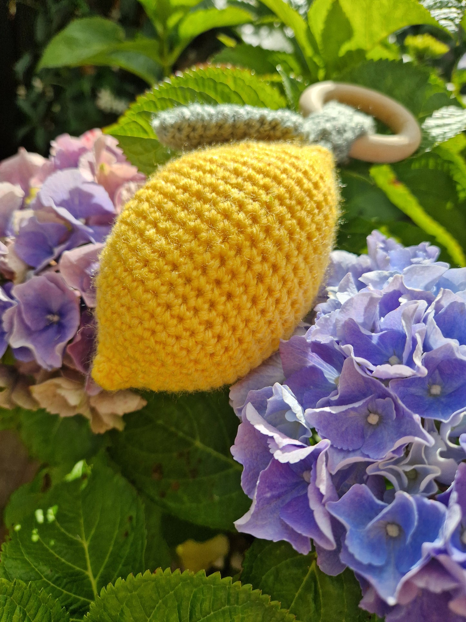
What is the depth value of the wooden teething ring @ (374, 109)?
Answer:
About 33 centimeters from the camera.
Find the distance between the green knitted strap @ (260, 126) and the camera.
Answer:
Its depth is about 27 centimeters.
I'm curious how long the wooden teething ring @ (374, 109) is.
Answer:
It measures roughly 6 centimeters.
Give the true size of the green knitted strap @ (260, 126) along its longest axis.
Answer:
It's about 9 centimeters long.
